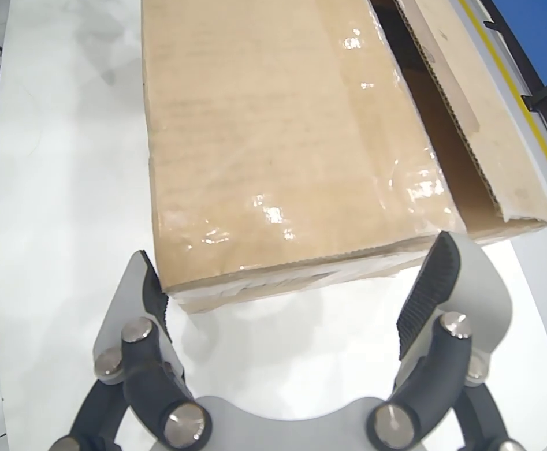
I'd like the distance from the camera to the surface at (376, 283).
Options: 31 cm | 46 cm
31 cm
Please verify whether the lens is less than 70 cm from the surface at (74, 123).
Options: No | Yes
Yes
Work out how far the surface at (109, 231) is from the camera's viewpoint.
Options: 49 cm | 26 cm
26 cm
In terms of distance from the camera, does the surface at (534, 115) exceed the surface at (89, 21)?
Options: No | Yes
Yes
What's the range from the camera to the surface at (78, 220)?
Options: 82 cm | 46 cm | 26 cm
26 cm
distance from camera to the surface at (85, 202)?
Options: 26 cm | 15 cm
26 cm
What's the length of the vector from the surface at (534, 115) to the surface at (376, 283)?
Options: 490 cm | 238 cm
238 cm
